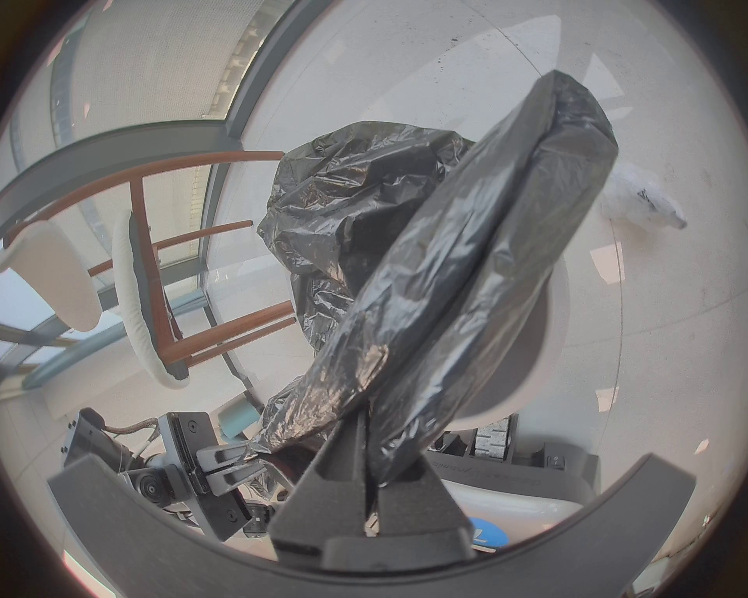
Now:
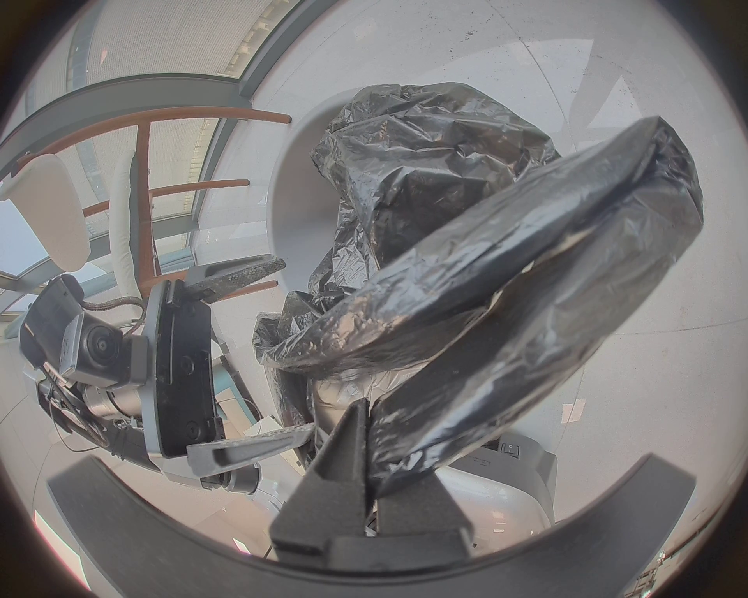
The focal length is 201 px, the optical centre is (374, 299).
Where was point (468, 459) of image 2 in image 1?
[518, 480]
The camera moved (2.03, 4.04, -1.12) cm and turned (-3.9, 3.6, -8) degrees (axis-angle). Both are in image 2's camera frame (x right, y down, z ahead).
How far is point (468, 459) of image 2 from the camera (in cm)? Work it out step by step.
In image 1: (518, 480)
Lens distortion: too large to triangulate
Estimated depth ~ 20.8 cm
